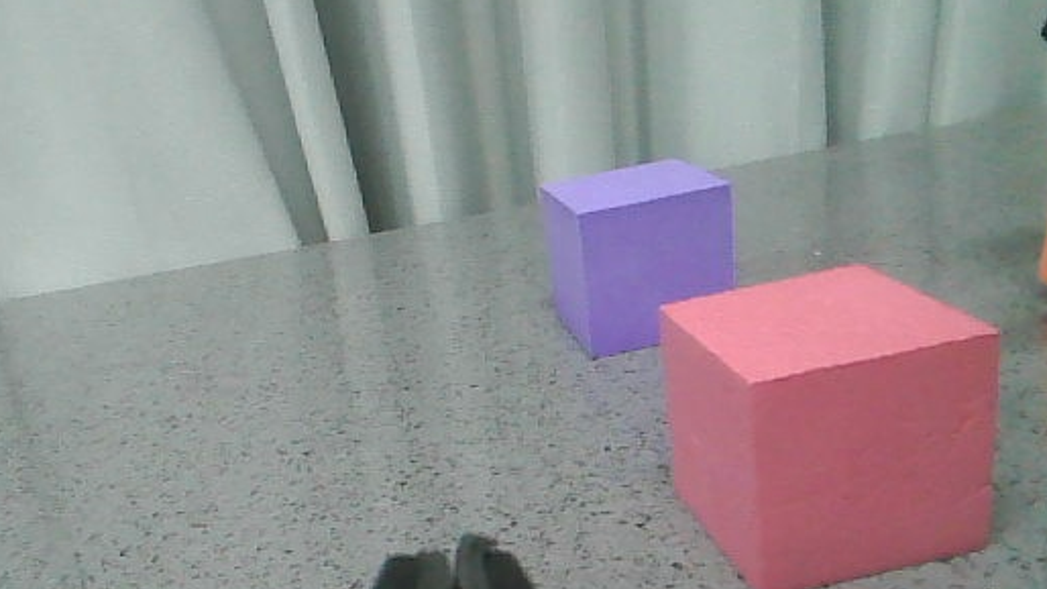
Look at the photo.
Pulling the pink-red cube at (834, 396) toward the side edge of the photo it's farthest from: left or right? Left.
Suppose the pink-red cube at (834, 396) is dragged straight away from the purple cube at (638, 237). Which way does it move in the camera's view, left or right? Right.
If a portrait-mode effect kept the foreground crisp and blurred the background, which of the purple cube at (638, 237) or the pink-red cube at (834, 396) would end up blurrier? The purple cube.
